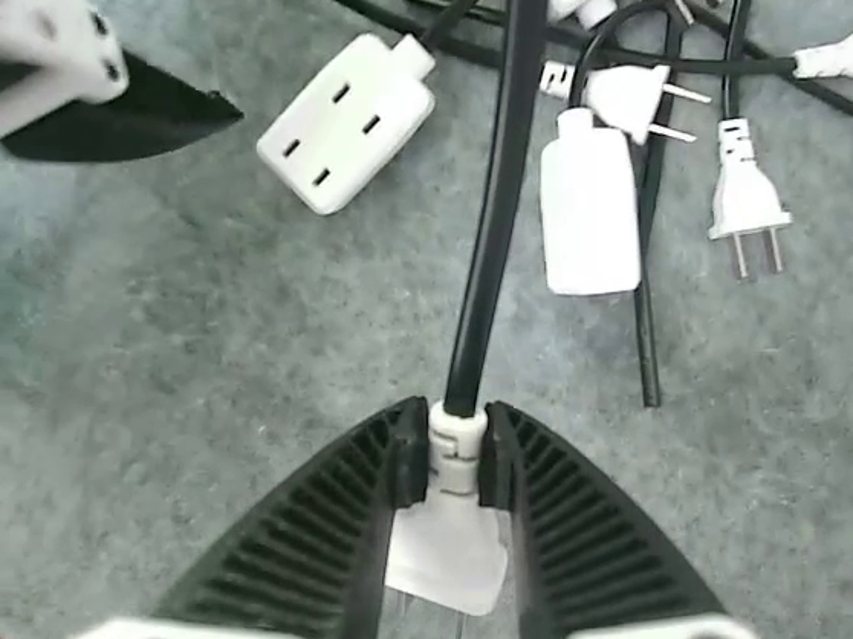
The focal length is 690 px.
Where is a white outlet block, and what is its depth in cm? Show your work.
Location: (344, 126)
Endpoints: (287, 185), (421, 46)
Apparent span = √((421 − 287)² + (185 − 46)²) = 193 px
Physical span ≈ 5.8 cm
Depth = focal length × physical span / apparent span = 690 × 5.8 / 193 = 20.7 cm
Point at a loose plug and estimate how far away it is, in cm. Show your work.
Location: (748, 208)
Endpoints: (715, 195), (780, 201)
Apparent span = √((780 − 715)² + (201 − 195)²) = 65 px
Physical span ≈ 2.2 cm
Depth = focal length × physical span / apparent span = 690 × 2.2 / 65 = 23.4 cm
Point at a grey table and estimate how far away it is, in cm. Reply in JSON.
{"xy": [185, 341], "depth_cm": 23.4}
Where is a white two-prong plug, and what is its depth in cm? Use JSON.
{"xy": [445, 544], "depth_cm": 13.2}
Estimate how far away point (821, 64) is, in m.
0.233
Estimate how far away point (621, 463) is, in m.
0.252
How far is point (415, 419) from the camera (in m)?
0.123
